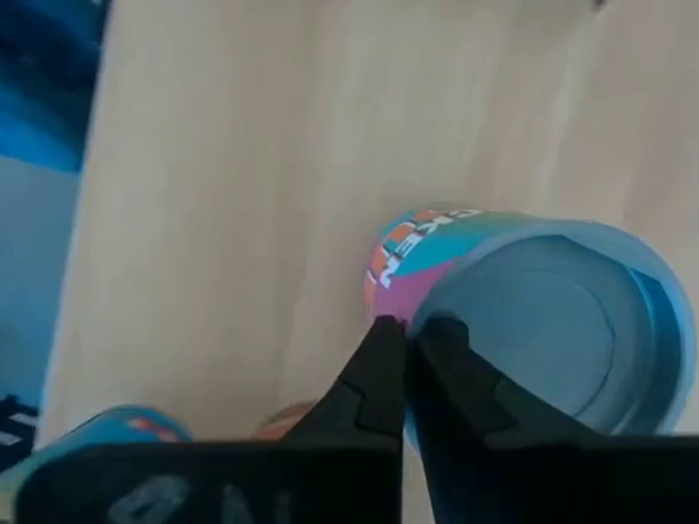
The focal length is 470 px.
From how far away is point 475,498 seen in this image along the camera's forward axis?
61 millimetres

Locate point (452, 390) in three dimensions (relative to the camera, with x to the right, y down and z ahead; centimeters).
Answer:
(1.5, 1.9, 7.0)

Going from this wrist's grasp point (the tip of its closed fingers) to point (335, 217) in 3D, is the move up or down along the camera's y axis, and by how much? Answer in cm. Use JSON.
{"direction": "up", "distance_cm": 3.7}

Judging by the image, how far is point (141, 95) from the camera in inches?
8.07

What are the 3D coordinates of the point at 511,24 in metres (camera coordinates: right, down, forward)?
(0.063, -0.092, 0.181)

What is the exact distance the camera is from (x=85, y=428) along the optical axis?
0.639 ft

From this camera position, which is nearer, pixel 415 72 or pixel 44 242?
pixel 415 72

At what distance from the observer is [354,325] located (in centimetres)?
19.8

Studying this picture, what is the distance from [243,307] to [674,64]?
1.048ft

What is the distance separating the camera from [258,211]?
0.658 ft

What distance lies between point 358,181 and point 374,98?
34 millimetres

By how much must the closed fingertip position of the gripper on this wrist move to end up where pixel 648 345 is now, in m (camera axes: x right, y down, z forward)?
(0.067, 0.004, 0.013)

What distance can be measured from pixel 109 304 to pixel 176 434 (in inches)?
2.56

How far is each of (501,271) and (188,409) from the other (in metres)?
0.158

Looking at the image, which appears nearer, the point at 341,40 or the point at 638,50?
the point at 341,40

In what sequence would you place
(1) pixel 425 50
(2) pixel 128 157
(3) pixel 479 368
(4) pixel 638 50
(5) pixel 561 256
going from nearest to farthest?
(3) pixel 479 368, (5) pixel 561 256, (1) pixel 425 50, (2) pixel 128 157, (4) pixel 638 50

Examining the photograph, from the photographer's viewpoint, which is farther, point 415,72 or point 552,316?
point 415,72

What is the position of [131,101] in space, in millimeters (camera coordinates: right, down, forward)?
(-95, -70, 206)

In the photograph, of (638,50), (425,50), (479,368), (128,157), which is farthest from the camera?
(638,50)

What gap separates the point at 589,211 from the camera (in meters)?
0.320

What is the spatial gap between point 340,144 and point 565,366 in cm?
12.0

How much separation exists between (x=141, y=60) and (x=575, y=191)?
0.275 m

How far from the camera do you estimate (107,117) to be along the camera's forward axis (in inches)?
8.18

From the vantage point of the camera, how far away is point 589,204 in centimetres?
32.0

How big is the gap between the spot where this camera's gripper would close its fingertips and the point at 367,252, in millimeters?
89

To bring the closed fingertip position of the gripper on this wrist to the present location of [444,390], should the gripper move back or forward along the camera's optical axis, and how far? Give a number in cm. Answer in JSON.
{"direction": "back", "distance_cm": 3.7}

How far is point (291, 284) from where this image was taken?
0.201m
